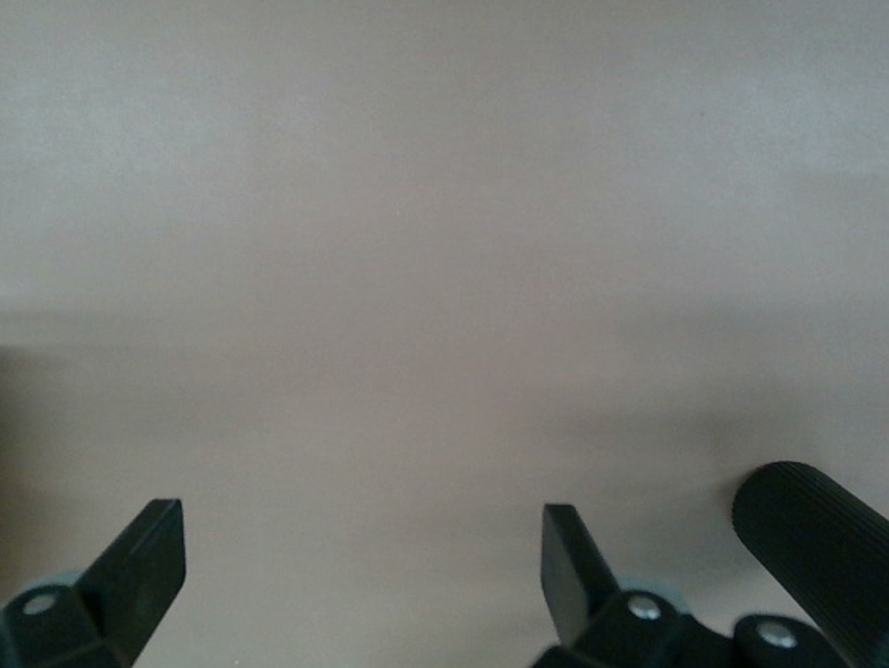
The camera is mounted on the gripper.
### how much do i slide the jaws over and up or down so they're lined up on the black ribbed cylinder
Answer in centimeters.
right 31.5cm and down 15.4cm

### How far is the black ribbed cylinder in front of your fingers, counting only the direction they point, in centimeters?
around 24.8cm

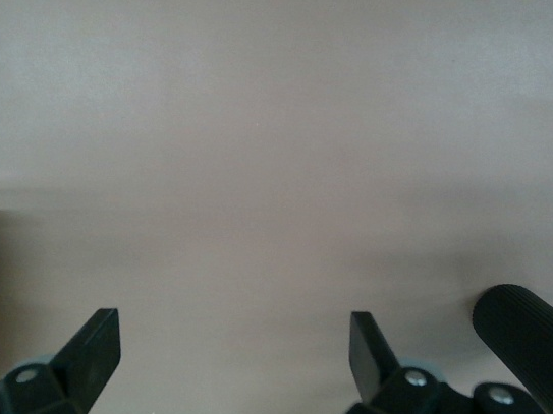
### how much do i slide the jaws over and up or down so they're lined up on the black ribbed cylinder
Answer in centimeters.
right 31.5cm and down 15.4cm

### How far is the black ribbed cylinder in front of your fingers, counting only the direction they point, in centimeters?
around 24.8cm

